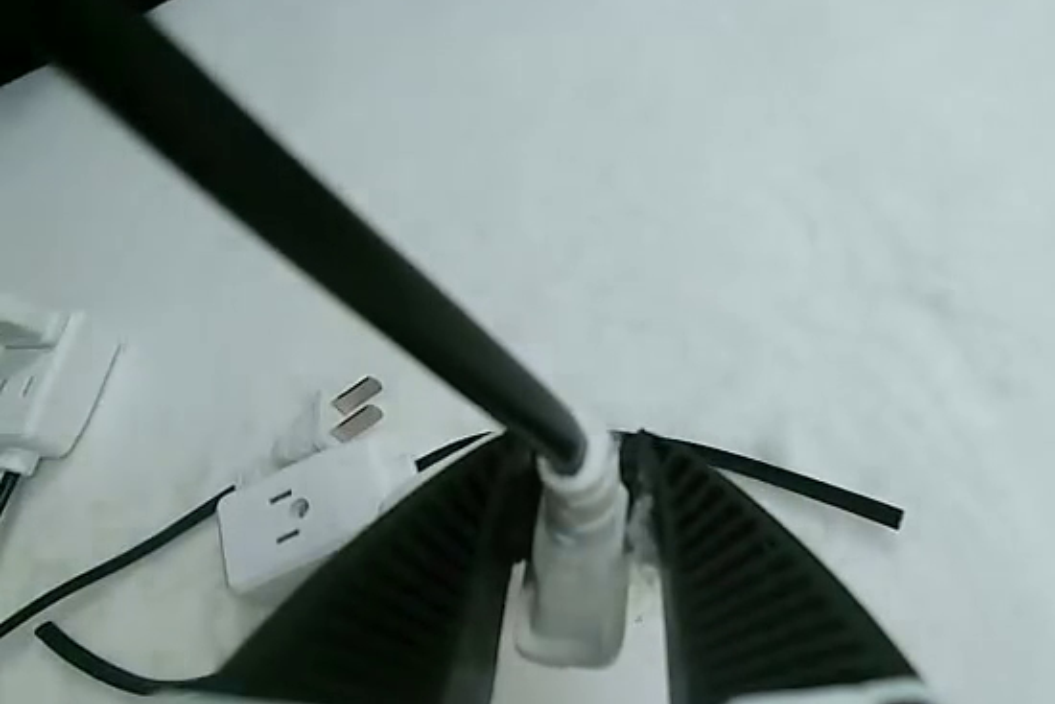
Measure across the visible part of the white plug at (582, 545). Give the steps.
True size ≈ 1.4 cm
Edge pixels: (533, 538), (632, 552)
Apparent size = √((632 - 533)² + (552 - 538)²) = 100 px
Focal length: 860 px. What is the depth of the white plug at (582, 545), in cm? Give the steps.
Depth = focal length × true size / apparent size = 860 × 1.4 / 100 = 12.0 cm
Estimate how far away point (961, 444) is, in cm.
20.5
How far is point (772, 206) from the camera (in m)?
0.25
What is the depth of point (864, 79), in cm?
26.3
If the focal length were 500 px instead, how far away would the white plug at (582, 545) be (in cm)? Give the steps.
Depth = focal length × true size / apparent size = 500 × 1.4 / 100 = 7.0 cm
